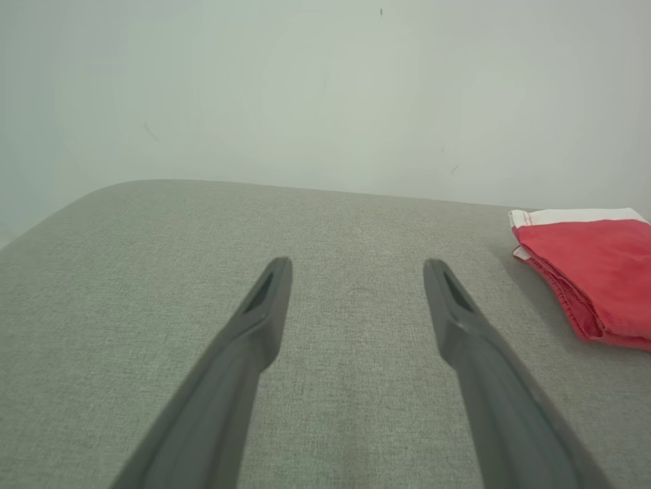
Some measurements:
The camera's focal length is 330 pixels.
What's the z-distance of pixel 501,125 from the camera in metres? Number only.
0.606
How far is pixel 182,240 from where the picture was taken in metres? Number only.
0.333
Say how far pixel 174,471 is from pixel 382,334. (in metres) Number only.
0.200
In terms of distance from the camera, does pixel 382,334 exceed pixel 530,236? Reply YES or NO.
NO
